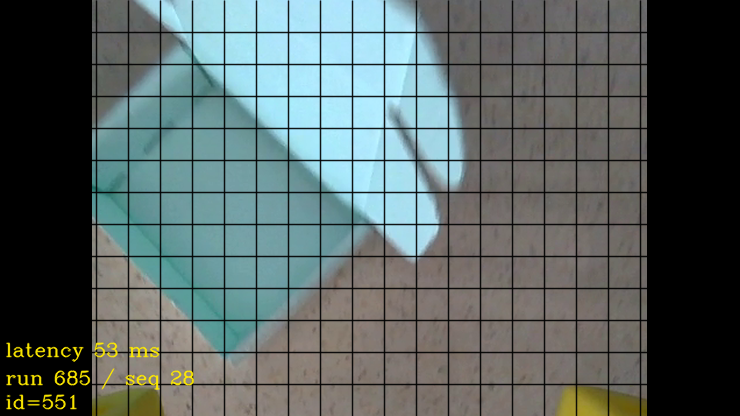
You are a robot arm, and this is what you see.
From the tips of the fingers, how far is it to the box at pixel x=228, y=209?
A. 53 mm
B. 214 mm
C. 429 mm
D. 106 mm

B

